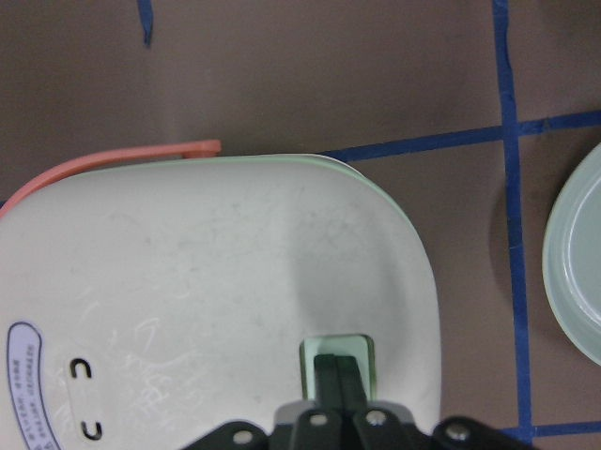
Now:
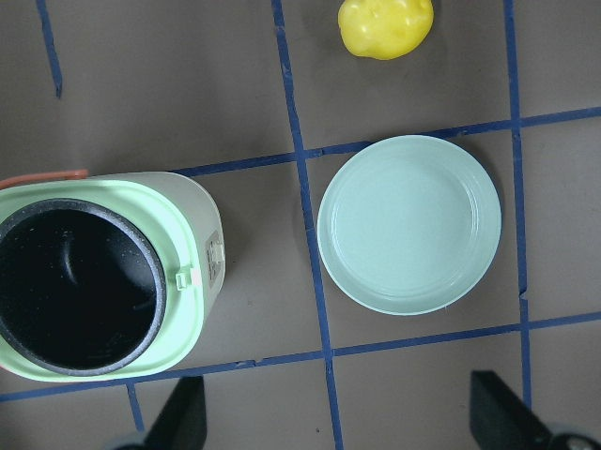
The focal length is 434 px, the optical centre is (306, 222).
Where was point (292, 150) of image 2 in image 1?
[498, 123]
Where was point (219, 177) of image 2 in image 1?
[380, 164]
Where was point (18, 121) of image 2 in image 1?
[89, 81]
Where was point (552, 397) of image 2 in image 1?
out of view
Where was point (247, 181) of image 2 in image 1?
[423, 171]
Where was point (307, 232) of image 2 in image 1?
[511, 250]
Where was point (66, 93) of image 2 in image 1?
[158, 38]
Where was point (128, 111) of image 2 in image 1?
[248, 64]
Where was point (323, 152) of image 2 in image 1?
[548, 125]
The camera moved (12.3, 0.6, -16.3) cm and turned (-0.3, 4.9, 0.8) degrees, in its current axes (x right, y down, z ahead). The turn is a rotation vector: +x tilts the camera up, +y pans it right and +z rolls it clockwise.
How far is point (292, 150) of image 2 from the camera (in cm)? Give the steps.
In image 1: (498, 123)
Lens distortion: small
Without the rotation = (498, 123) rotated by (0.3, -4.9, -0.8) degrees = (454, 122)
Parallax in x = 454 − 292 = 162 px
Pixels from centre = 454 − 306 = 148 px
Depth = (focal length × move right − pixels from centre × move ahead) / parallax = (434 × 12.3 − 148 × (-16.3)) / 162 = (5338.2 − (-2412.4)) / 162 = 7750.6 / 162 = 47.8 cm
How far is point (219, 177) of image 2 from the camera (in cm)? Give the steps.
In image 1: (380, 164)
Lens distortion: small
Without the rotation = (380, 164) rotated by (0.3, -4.9, -0.8) degrees = (341, 162)
Parallax in x = 341 − 219 = 122 px
Pixels from centre = 341 − 306 = 35 px
Depth = (focal length × move right − pixels from centre × move ahead) / parallax = (434 × 12.3 − 35 × (-16.3)) / 122 = (5338.2 − (-570.5)) / 122 = 5908.7 / 122 = 48.4 cm
